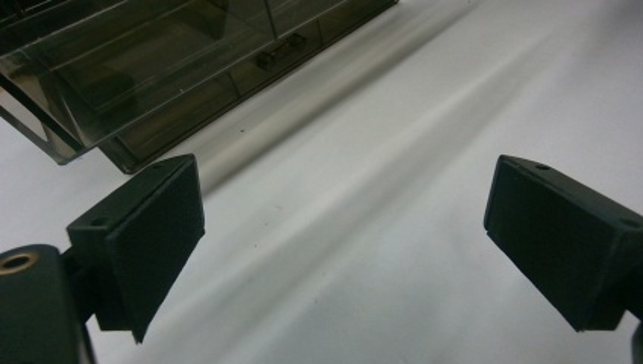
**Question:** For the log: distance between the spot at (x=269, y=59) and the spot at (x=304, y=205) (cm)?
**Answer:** Somewhere around 10.8 cm.

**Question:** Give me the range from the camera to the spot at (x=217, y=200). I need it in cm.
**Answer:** Approximately 16.7 cm.

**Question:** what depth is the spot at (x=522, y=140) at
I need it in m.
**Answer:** It's roughly 0.154 m from the lens.

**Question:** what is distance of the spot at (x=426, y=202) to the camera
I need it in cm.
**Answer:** Depth: 14.3 cm.

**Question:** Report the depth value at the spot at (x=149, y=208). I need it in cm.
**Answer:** Roughly 7.2 cm.

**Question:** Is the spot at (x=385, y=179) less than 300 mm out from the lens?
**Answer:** Yes.

